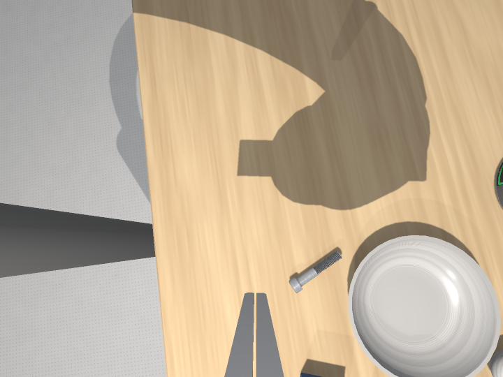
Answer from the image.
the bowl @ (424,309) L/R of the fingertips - Right
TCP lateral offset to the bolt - 5.0 centimetres to the right
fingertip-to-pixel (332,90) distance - 23.1 centimetres
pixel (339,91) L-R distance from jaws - 8.2 centimetres to the right
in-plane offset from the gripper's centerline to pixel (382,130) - 12.1 centimetres to the right, 7.8 centimetres up
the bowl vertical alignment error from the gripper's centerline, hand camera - 7.3 centimetres down
